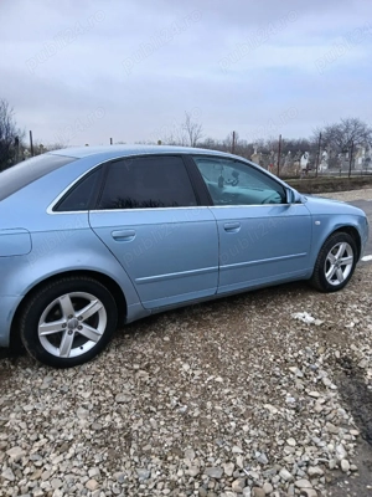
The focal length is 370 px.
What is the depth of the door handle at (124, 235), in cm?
242.5
